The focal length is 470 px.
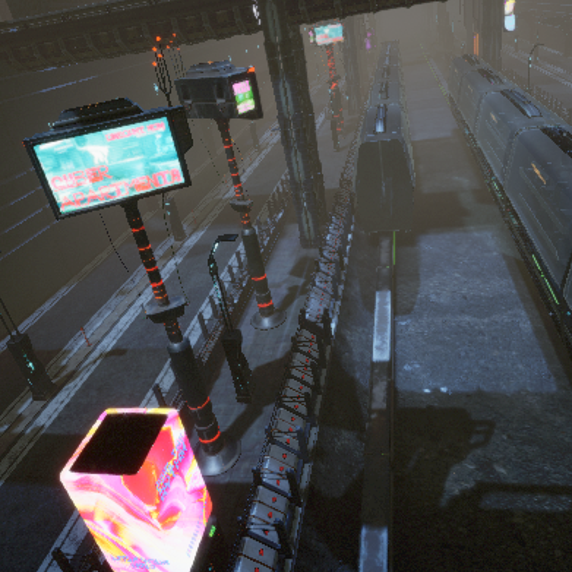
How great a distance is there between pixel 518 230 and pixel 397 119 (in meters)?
11.8

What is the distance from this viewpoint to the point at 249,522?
10.5 meters

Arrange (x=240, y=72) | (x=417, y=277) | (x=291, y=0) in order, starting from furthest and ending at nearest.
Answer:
(x=417, y=277) → (x=291, y=0) → (x=240, y=72)

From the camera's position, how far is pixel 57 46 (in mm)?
19902

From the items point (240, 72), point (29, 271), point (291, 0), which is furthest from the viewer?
point (29, 271)

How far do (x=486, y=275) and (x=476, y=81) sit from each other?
1906 cm

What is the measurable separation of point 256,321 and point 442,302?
777 cm

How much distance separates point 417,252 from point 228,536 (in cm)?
1605

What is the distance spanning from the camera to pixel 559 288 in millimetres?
13563

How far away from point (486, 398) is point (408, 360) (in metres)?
2.94

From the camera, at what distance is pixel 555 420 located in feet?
45.0

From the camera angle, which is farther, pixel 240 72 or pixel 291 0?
pixel 291 0

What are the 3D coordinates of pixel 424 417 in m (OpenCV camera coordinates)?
(4.33, 3.99, 14.73)

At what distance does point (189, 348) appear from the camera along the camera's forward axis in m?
11.7

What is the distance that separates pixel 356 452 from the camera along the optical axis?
13998 mm

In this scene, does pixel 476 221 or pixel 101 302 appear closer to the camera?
pixel 101 302

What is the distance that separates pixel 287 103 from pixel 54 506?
16507 mm

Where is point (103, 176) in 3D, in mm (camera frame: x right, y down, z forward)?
(-3430, -2108, 8836)

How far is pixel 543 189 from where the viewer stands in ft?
53.0

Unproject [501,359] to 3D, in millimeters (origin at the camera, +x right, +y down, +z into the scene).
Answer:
(7461, 2456, 16151)

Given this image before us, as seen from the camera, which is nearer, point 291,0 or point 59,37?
point 291,0

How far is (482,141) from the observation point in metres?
26.7

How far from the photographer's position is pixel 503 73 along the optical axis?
52304 mm
